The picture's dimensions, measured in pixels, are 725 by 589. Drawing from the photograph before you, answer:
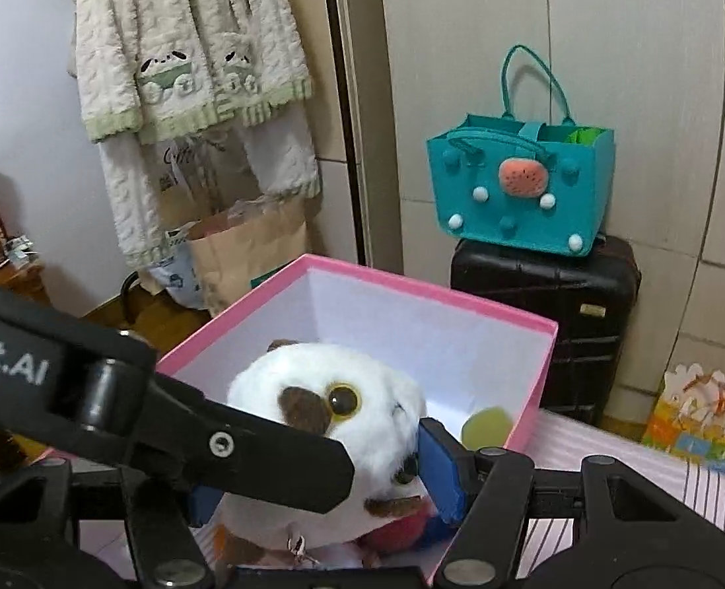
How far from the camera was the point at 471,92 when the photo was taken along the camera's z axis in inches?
36.36

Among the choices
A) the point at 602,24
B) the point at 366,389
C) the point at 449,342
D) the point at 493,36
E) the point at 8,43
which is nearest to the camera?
the point at 366,389

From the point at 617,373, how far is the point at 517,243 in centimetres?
49.1

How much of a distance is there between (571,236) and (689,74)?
15.69 inches

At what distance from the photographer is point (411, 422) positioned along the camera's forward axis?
0.134 meters

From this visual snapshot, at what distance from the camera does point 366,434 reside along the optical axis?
130 millimetres

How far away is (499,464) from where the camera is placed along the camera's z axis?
9.5cm

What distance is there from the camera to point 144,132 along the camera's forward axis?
0.964 m

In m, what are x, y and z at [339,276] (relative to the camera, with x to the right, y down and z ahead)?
(-0.017, -0.014, 0.375)

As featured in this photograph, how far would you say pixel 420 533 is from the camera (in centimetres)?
26.6

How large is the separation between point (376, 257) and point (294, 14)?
71.8 cm

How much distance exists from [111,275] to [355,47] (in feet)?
3.763

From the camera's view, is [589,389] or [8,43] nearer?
[589,389]

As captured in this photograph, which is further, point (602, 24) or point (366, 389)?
point (602, 24)

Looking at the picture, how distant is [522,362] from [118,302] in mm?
1666

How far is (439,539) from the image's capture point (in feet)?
0.900

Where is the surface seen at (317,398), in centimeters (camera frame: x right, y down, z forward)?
(-1.2, 2.8, 13.2)

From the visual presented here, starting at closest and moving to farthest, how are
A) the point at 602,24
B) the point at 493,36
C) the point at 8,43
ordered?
the point at 602,24 < the point at 493,36 < the point at 8,43

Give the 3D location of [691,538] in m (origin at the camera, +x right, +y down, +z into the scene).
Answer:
(0.050, 0.035, 0.055)

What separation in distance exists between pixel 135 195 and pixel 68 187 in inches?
22.92

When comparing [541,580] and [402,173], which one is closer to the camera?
[541,580]

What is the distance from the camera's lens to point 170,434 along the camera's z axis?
0.259 feet

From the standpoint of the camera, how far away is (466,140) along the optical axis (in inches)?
31.28
